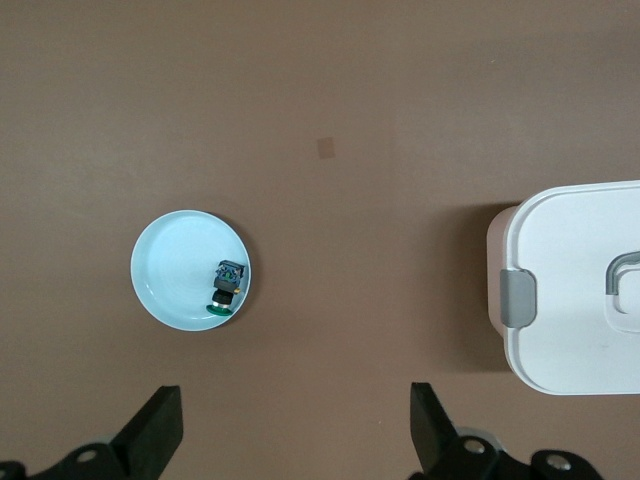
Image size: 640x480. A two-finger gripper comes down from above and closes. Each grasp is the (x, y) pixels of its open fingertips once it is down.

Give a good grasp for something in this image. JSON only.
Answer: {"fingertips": [[215, 266], [256, 285]]}

